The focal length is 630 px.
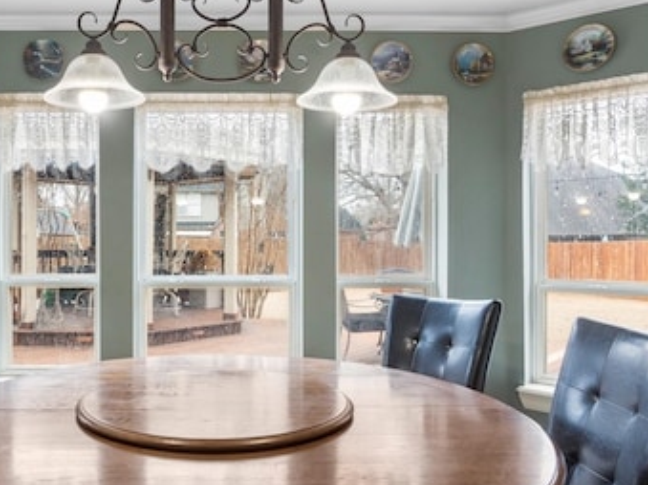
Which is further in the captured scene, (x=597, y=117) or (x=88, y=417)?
(x=597, y=117)

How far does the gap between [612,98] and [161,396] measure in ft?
7.86

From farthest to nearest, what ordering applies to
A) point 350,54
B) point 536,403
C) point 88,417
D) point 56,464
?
point 536,403, point 350,54, point 88,417, point 56,464

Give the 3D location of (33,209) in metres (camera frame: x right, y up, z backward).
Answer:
(-1.46, 0.17, -2.97)

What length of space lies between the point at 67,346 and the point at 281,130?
1.53 metres

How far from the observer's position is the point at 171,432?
4.19ft

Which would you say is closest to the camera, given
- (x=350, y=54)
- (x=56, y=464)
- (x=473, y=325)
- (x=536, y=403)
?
(x=56, y=464)

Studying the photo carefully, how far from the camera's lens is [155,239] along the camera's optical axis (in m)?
3.07

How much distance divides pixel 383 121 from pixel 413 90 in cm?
22

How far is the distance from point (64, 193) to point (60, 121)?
36 centimetres

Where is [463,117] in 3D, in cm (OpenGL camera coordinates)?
(67, 62, -324)

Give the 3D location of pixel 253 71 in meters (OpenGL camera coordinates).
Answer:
(-0.17, 0.41, -1.50)

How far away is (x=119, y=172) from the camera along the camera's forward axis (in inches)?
117

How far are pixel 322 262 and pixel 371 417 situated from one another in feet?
5.39

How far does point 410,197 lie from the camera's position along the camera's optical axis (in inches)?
129

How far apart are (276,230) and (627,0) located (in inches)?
71.9

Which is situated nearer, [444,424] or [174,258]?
[444,424]

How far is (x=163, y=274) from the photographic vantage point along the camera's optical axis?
10.1ft

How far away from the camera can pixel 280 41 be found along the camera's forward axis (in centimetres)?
152

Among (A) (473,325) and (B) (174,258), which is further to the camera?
(B) (174,258)

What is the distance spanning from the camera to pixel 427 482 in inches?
45.5

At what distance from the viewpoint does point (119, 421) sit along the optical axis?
134cm

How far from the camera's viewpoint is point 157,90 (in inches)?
116
